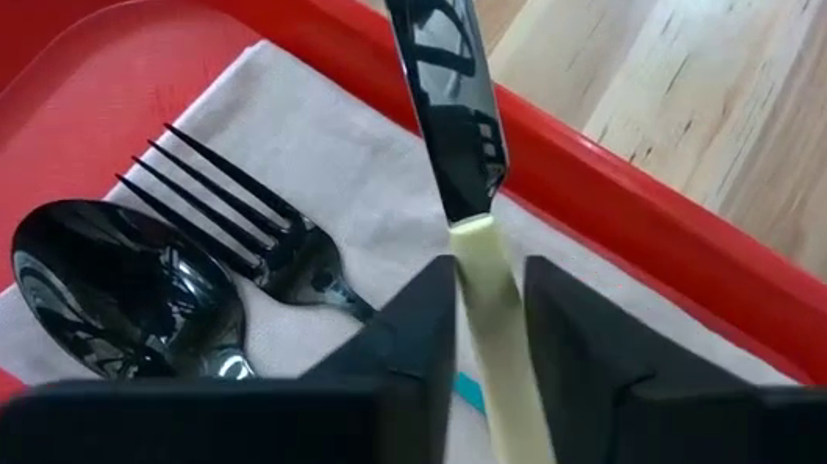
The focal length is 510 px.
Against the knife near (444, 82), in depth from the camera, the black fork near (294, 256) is farther.
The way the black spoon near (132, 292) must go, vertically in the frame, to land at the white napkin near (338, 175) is up.
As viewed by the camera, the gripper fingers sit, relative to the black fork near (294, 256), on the right.
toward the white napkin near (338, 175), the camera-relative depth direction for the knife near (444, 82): farther
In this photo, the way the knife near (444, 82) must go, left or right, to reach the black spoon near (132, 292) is left.
